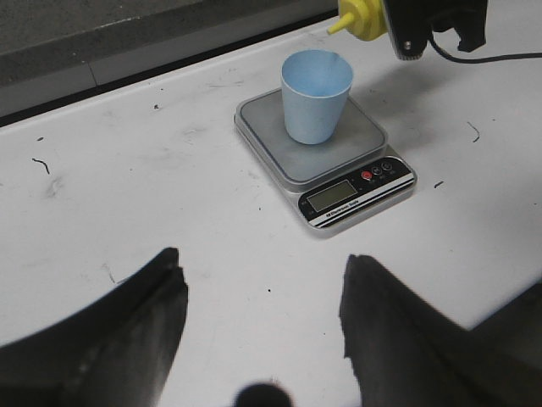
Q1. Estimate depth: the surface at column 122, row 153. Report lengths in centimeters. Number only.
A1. 51.3

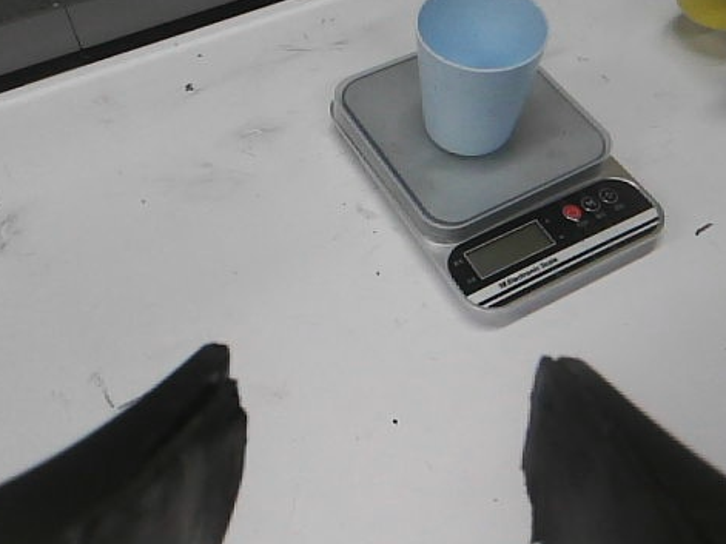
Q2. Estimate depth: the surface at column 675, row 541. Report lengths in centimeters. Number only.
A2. 7.8

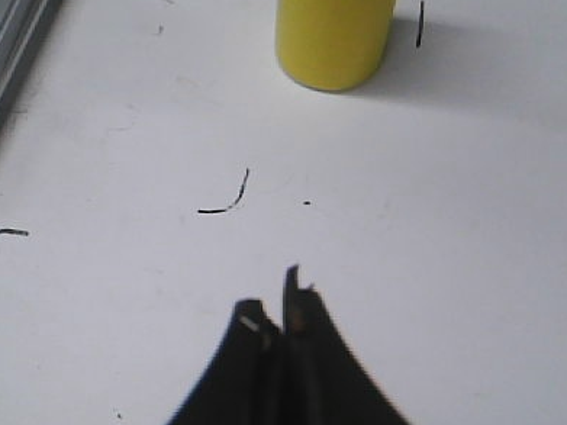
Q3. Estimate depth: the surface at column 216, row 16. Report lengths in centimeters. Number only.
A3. 43.2

